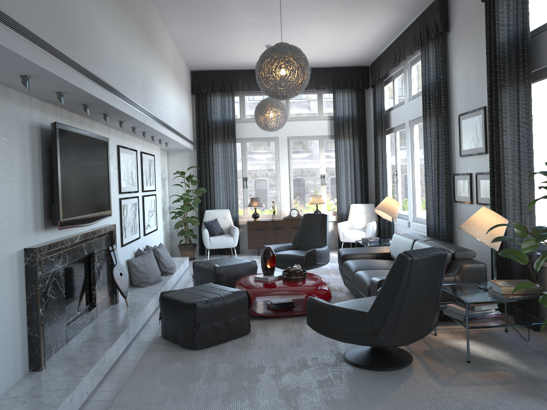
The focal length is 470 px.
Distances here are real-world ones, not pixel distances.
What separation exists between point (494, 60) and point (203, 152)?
5.30 metres

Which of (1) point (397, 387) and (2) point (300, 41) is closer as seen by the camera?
(1) point (397, 387)

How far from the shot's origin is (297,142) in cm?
865

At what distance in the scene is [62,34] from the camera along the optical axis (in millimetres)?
2658

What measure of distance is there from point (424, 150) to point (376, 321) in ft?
11.7

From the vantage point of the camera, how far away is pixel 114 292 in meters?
4.54

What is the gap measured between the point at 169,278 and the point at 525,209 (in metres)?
3.89

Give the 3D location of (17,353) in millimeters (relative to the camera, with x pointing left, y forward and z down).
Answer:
(1508, 2793, 987)

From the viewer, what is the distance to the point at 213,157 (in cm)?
843

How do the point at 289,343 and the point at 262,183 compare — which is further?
the point at 262,183

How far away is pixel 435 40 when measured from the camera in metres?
5.63

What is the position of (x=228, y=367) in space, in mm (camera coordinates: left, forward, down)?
(311, 3266, 1253)

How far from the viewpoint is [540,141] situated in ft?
12.7

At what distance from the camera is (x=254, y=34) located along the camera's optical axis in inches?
257

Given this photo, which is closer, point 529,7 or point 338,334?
point 338,334

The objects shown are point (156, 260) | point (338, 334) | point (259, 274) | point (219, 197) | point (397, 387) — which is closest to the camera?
point (397, 387)

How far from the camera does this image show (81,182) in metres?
3.62

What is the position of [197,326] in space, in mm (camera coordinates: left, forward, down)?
(577, 3613, 1077)

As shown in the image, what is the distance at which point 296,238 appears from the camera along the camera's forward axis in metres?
6.46

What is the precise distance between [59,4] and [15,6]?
21.3 inches

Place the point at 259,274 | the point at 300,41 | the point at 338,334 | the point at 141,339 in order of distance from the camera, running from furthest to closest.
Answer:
the point at 300,41, the point at 259,274, the point at 141,339, the point at 338,334

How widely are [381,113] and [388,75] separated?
627 mm

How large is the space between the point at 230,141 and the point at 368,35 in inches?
120
